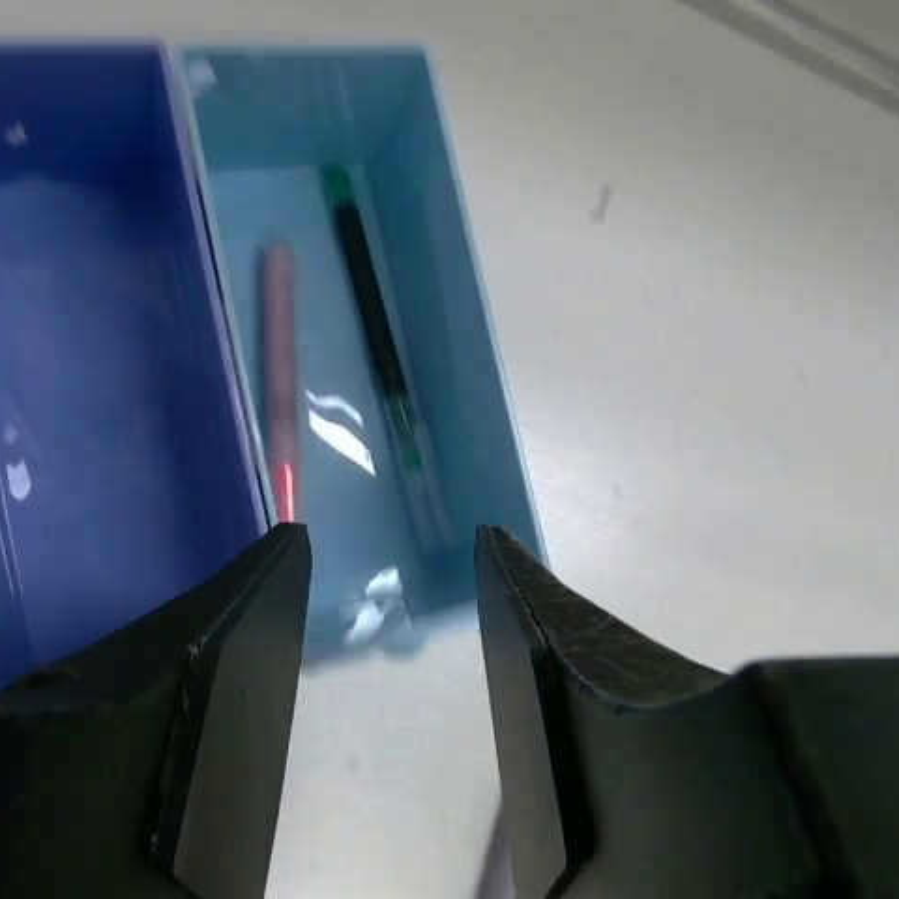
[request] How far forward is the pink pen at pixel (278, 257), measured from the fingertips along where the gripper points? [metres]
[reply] 0.136 m
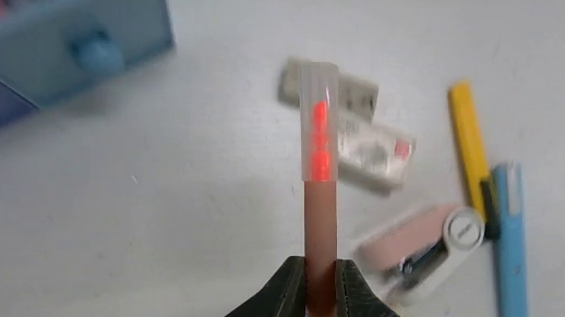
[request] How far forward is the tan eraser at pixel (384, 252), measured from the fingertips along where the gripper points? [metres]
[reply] 0.051 m
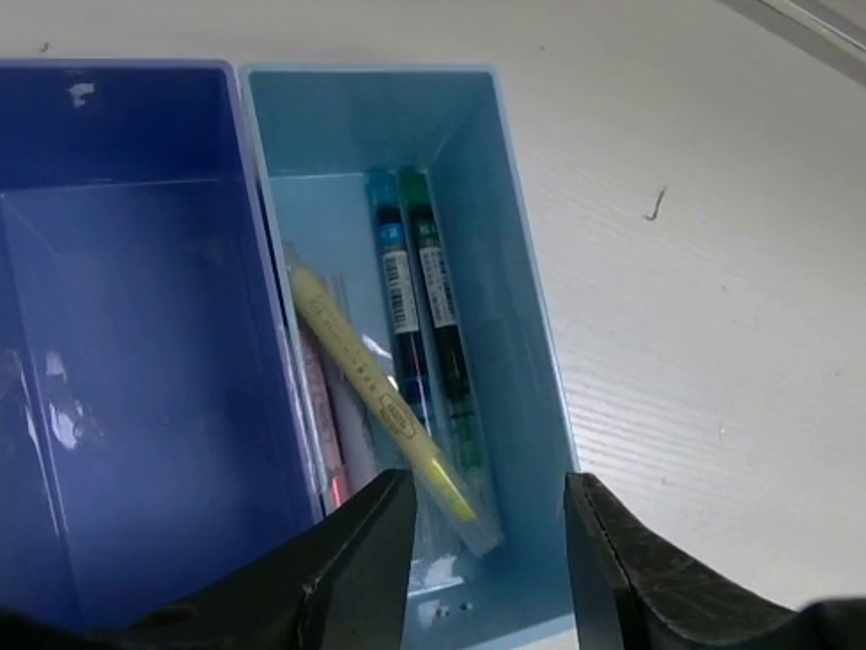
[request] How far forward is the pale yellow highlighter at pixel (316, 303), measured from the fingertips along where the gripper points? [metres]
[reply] 0.086 m
